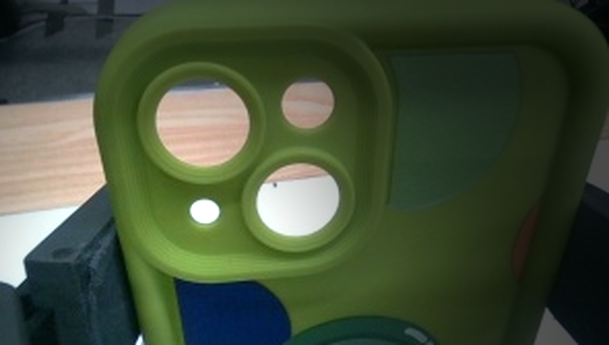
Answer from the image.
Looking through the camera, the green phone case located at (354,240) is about 2.8 inches away.
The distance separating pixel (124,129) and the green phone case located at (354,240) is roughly 1.5 inches.
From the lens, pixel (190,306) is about 3.1 inches away.
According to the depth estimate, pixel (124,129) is 2.5 inches from the camera.
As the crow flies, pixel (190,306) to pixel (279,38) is 1.9 inches.
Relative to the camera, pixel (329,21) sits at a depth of 2.4 inches.
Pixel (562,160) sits 2.9 inches from the camera.
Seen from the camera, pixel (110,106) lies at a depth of 2.4 inches.
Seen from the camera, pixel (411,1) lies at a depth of 2.5 inches.
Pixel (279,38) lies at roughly 2.4 inches from the camera.
